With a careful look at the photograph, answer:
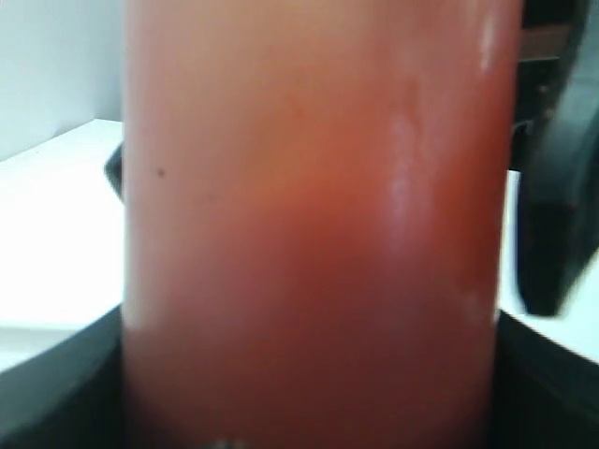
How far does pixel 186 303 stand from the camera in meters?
0.072

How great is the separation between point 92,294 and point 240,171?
31.9 centimetres

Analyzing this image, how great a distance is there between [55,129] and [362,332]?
0.670 m

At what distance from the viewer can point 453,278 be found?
0.242 feet

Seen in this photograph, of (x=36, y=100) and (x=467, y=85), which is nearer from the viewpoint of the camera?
(x=467, y=85)

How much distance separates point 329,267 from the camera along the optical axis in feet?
0.221

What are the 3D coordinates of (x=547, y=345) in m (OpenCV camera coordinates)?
(0.046, 0.026, 0.085)

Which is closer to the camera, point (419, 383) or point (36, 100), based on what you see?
point (419, 383)

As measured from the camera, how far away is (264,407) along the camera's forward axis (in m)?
0.071

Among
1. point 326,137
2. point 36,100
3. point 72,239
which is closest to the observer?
point 326,137

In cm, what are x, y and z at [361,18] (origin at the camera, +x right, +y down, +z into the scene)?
(0.9, -2.5, 6.3)

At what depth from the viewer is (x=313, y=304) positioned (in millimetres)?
68

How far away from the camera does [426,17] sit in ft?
0.215

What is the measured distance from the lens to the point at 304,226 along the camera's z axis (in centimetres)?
6.6

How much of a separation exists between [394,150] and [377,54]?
0.013 metres

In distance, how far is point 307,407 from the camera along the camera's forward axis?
70mm

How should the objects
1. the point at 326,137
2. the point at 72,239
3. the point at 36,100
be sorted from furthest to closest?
the point at 36,100 → the point at 72,239 → the point at 326,137

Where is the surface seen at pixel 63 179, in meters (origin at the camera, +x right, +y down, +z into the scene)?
(-0.257, -0.027, 0.509)

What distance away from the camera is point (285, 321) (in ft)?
0.224

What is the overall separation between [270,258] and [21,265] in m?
0.375

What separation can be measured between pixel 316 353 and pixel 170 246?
28 millimetres
